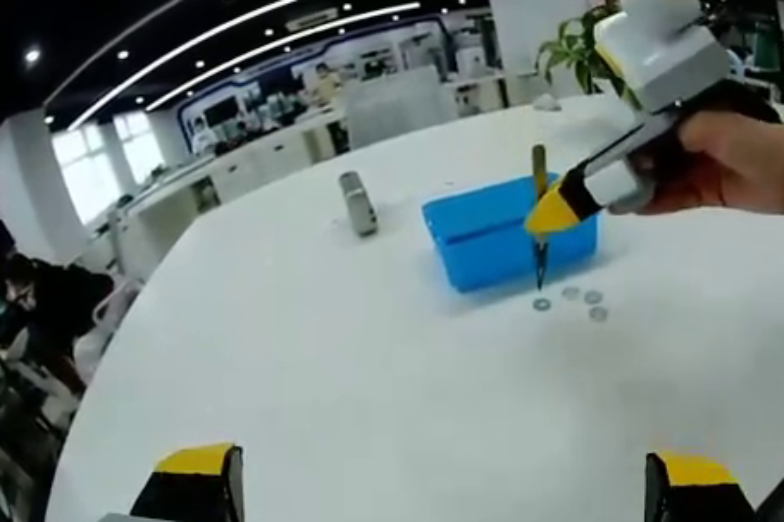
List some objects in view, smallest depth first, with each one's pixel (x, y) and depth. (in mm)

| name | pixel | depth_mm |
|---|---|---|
| blue plastic box | [481, 240] | 318 |
| gray metal object | [360, 211] | 482 |
| green potted plant | [572, 47] | 650 |

